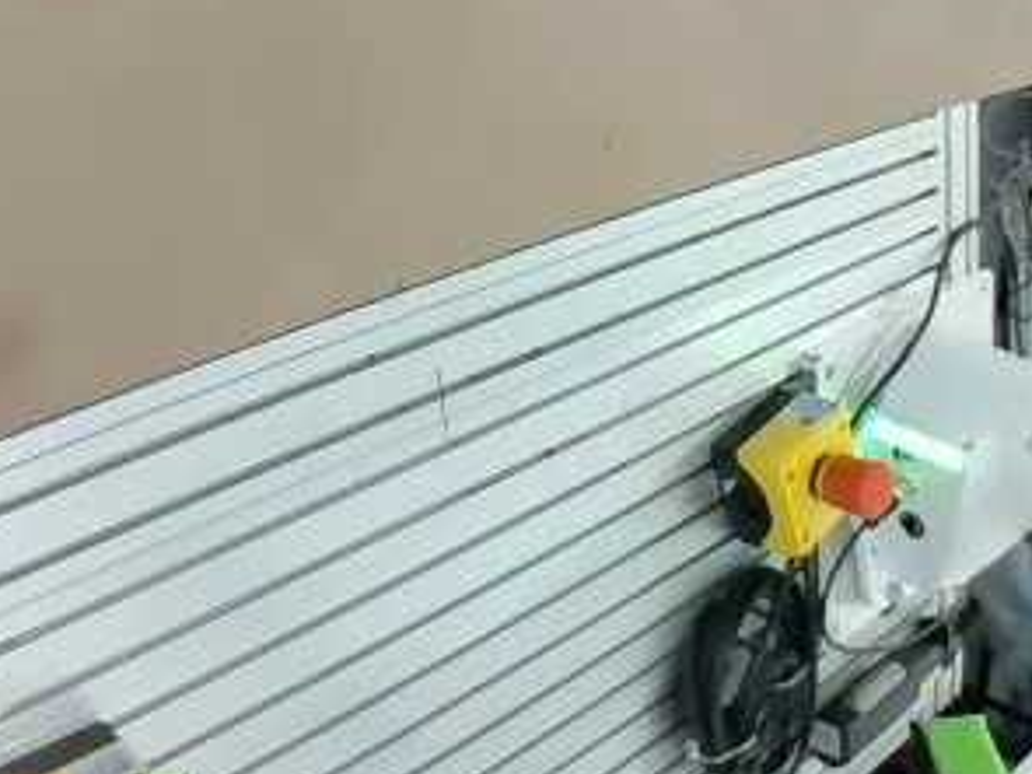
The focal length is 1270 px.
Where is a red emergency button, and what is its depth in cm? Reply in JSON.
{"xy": [858, 488], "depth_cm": 75.8}
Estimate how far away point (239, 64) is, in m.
0.38
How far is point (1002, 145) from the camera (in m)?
2.41
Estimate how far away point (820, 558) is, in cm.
87.2
